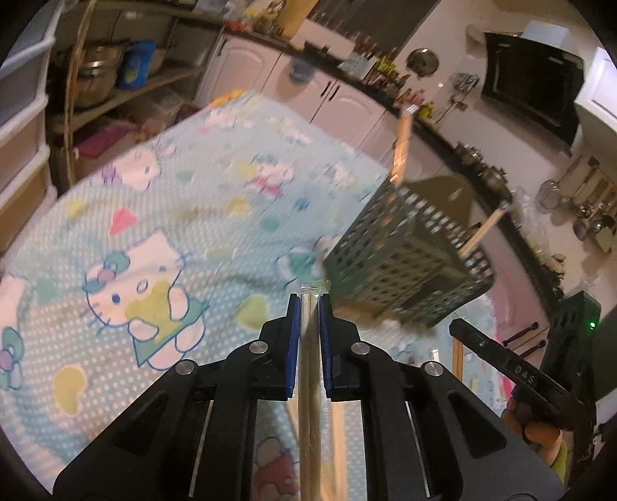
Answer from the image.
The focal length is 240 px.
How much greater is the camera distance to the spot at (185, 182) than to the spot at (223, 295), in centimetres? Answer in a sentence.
Seen from the camera, the spot at (185, 182) lies further off than the spot at (223, 295) by about 5.3 centimeters.
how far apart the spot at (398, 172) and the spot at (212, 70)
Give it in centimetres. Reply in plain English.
Straight-line distance, the spot at (398, 172) to the spot at (212, 70): 159.2 centimeters.
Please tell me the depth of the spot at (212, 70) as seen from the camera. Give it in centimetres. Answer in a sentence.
Along the camera's viewing axis, the spot at (212, 70) is 113.8 centimeters out.
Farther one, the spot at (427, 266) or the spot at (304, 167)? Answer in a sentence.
Depth comparison of the spot at (427, 266) and the spot at (304, 167): the farther is the spot at (304, 167).
